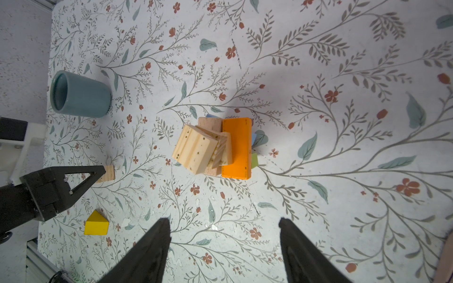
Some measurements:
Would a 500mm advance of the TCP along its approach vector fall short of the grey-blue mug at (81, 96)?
No.
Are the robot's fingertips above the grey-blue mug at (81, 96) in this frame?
No.
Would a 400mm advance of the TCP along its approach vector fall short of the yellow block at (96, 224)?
No.
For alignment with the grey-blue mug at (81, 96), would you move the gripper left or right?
Left.
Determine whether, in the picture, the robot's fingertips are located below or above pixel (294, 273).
Above.
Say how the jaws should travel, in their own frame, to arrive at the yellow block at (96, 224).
10.5in left, 8.4in down, 6.3in forward.
